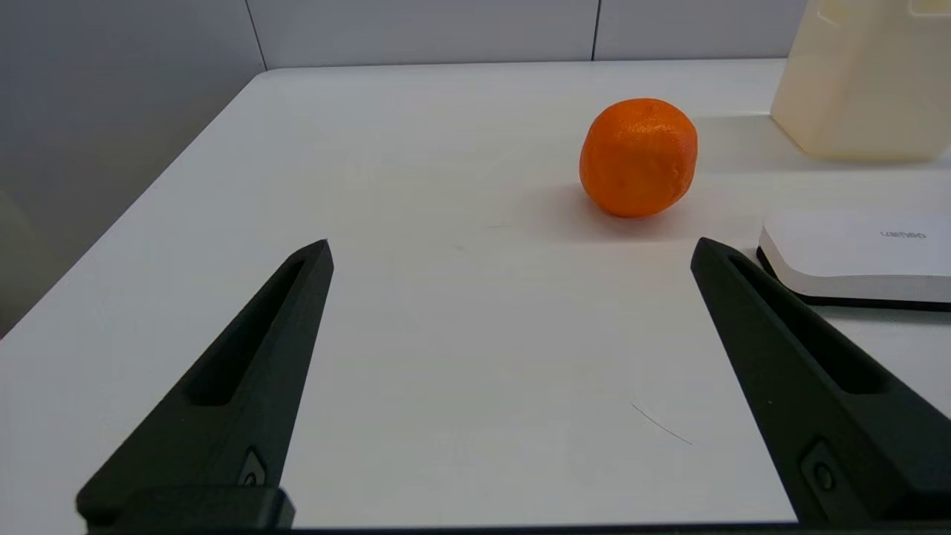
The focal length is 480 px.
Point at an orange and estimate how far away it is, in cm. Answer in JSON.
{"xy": [639, 157], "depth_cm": 29.0}
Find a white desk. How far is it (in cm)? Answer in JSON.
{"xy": [417, 311], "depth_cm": 27.4}
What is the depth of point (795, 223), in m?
0.28
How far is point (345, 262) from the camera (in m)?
0.31
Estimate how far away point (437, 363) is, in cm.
24.6
